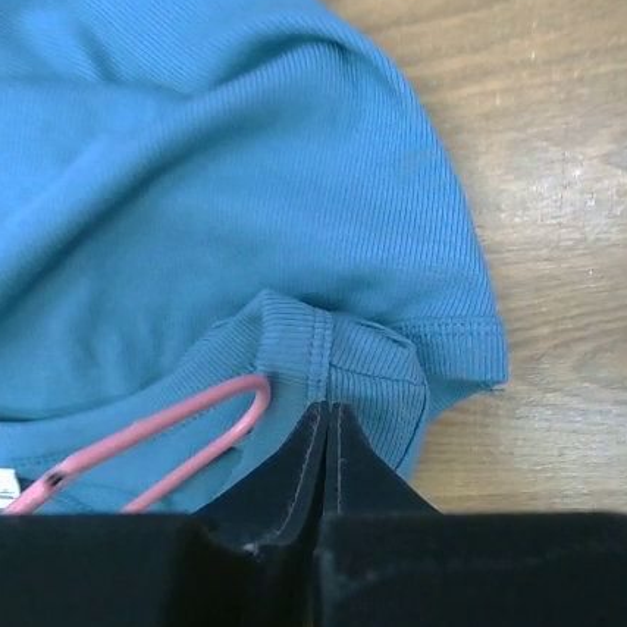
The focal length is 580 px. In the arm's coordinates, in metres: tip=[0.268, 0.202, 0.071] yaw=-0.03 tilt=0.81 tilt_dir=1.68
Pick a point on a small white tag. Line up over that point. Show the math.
Small white tag: at (2, 479)
Going straight down, the gripper lands at: (359, 385)
Gap right in the image ≈ -0.130 m
Gap up in the image ≈ -0.033 m
Image right, in the arm's axes = (cos(yaw), sin(yaw)) = (cos(-0.03), sin(-0.03)) = (1.000, -0.030)
Image up, in the arm's axes = (-sin(yaw), cos(yaw)) = (0.030, 1.000)
Move = gap right · image right + gap up · image up = -0.130 · (1.000, -0.030) + (-0.033) · (0.030, 1.000) = (-0.131, -0.029) m
New position = tip + move = (0.268, 0.202) + (-0.131, -0.029) = (0.137, 0.173) m
Length of the move = √((-0.131)² + (-0.029)²) = 0.134 m
Lined up before the move (within 0.02 m)? 0.134 ≥ 0.02, so no
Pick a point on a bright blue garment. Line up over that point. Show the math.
Bright blue garment: at (154, 193)
Going straight down, the gripper lands at: (359, 385)
Gap right in the image ≈ -0.057 m
Gap up in the image ≈ 0.063 m
Image right, in the arm's axes = (cos(yaw), sin(yaw)) = (cos(-0.03), sin(-0.03)) = (1.000, -0.030)
Image up, in the arm's axes = (-sin(yaw), cos(yaw)) = (0.030, 1.000)
Move = gap right · image right + gap up · image up = -0.057 · (1.000, -0.030) + 0.063 · (0.030, 1.000) = (-0.055, 0.065) m
New position = tip + move = (0.268, 0.202) + (-0.055, 0.065) = (0.213, 0.267) m
Length of the move = √((-0.055)² + 0.065²) = 0.085 m
Lined up before the move (within 0.02 m)? 0.085 ≥ 0.02, so no
